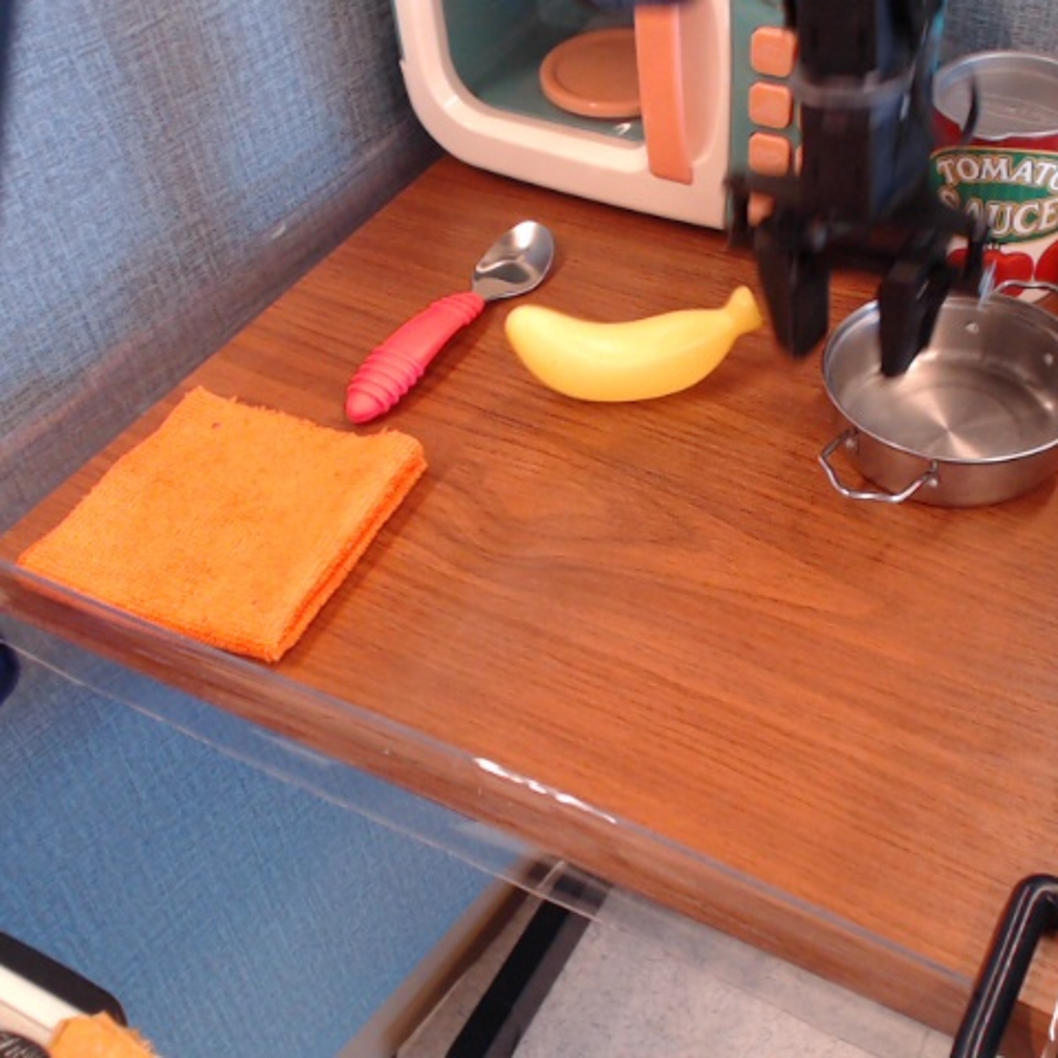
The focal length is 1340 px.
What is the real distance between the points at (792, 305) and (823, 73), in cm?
8.9
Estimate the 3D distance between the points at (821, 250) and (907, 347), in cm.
4.7
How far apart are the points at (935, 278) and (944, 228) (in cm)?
2.1
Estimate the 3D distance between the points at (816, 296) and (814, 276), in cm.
0.8
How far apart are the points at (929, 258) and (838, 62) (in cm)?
7.1
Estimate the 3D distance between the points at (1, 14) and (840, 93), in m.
0.306
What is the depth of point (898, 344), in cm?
47.2
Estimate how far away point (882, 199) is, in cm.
45.0
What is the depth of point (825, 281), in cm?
50.6
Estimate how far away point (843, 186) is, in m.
0.449
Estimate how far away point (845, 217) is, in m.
0.453
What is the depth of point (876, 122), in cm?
43.0
